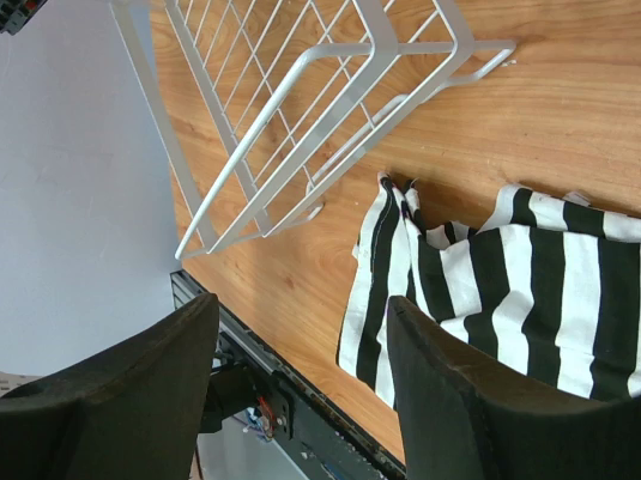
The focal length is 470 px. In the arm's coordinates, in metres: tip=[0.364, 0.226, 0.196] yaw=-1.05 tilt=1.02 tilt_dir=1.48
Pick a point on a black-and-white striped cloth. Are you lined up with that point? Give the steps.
Black-and-white striped cloth: at (586, 297)
Going straight down, the gripper lands at: (562, 217)
Offset right in the picture ≈ 0.020 m
Offset up in the picture ≈ -0.039 m
Picture right, in the arm's axes = (cos(yaw), sin(yaw)) = (cos(-1.05), sin(-1.05)) = (0.498, -0.867)
Picture up, in the arm's axes = (-sin(yaw), cos(yaw)) = (0.867, 0.498)
Move = offset right × picture right + offset up × picture up = 0.020 × (0.498, -0.867) + (-0.039) × (0.867, 0.498) = (-0.024, -0.037) m
Goal = tip + move = (0.364, 0.226) + (-0.024, -0.037) = (0.340, 0.189) m
Distance to move = √((-0.024)² + (-0.037)²) = 0.044 m
Lined up (within 0.02 m)? 0.044 ≥ 0.02, so no
